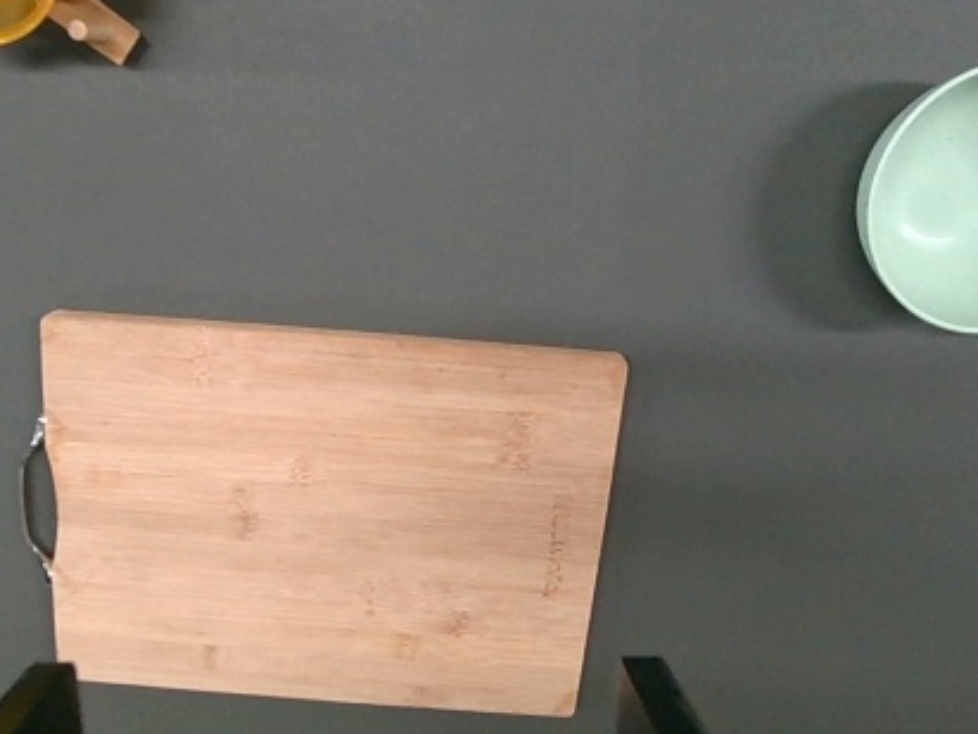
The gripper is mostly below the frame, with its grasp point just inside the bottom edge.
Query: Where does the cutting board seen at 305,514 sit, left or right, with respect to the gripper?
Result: left
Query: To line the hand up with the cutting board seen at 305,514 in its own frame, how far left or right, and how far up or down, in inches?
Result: left 2.1, down 2.2
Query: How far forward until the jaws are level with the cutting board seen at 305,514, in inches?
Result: 14.9
